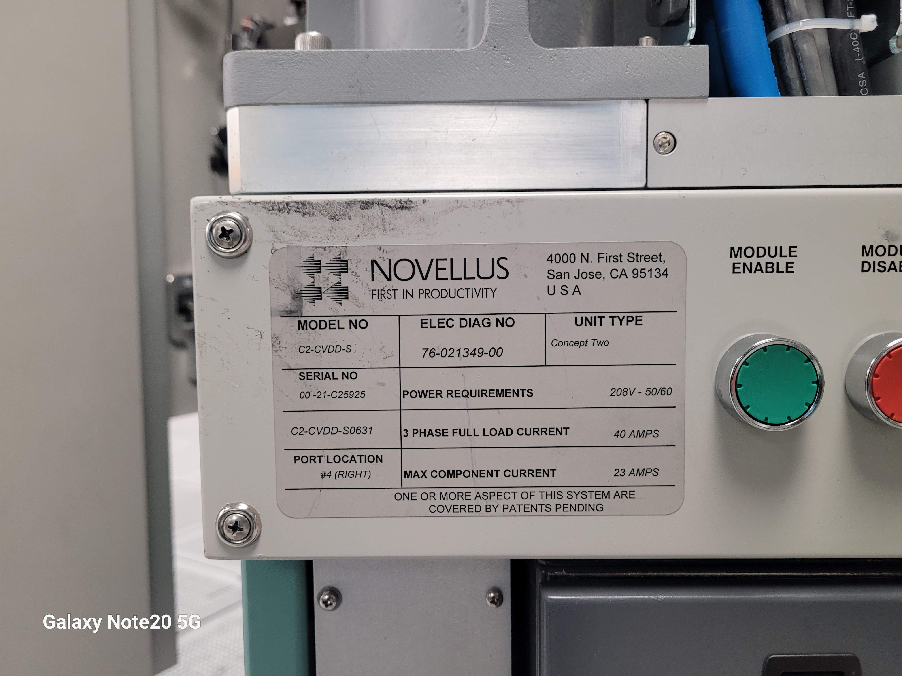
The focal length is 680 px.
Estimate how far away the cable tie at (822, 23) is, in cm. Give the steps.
Opposite edges: (767, 34), (877, 21)
True size: about 4.2 cm
Apparent size = sqrt((877 - 767)^2 + (34 - 21)^2) = 111 px
Distance = focal length * true size / apparent size = 680 * 4.2 / 111 = 25.7 cm
